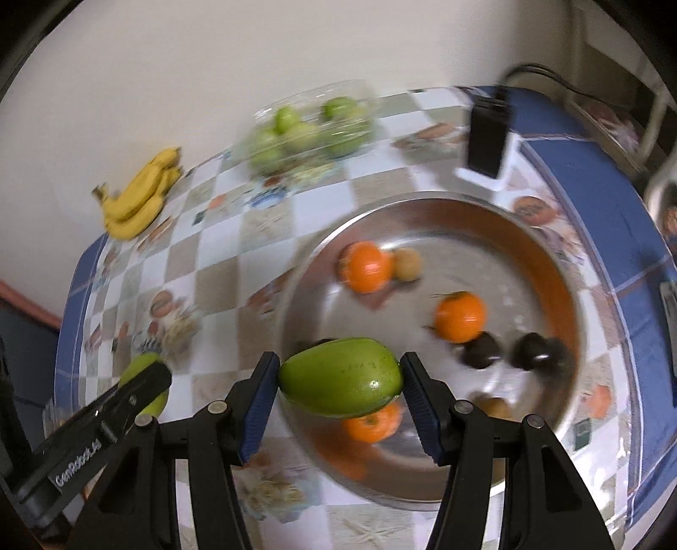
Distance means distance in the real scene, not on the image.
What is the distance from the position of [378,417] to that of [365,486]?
48 millimetres

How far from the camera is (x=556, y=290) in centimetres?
14.5

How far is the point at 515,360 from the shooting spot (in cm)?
15.8

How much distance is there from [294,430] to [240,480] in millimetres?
97

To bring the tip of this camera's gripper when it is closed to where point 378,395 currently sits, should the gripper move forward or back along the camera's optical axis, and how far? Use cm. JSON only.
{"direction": "back", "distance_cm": 3.7}

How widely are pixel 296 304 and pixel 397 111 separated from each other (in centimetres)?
31.3

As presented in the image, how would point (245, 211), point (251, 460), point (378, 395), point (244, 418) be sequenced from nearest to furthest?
point (244, 418) → point (378, 395) → point (251, 460) → point (245, 211)

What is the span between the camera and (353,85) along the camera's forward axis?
0.279 metres

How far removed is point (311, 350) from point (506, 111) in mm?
214

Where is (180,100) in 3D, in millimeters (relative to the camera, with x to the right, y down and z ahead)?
(-258, -315, 282)

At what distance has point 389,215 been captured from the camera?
0.670ft

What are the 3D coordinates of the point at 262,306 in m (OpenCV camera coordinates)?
(-0.069, 0.014, 0.234)

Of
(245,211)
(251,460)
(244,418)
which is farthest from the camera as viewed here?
(245,211)

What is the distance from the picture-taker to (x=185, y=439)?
0.199 ft

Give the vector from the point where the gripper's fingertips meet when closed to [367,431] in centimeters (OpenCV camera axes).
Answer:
(1.8, 5.2, 1.8)

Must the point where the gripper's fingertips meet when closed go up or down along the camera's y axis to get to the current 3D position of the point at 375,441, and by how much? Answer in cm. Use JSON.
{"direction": "down", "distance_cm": 6.1}

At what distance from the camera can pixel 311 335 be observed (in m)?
0.201

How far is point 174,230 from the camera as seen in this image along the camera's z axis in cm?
32.8

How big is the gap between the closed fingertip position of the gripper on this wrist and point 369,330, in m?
0.074

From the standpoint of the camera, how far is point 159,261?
31.2cm

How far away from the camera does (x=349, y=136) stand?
0.824 ft

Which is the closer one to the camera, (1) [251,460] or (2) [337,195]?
(1) [251,460]

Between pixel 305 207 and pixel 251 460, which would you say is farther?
pixel 305 207

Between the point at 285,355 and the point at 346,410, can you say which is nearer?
the point at 346,410

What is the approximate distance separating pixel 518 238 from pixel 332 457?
0.211 m

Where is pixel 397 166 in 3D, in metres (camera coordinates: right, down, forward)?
(0.066, -0.139, 0.258)

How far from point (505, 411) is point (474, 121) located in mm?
211
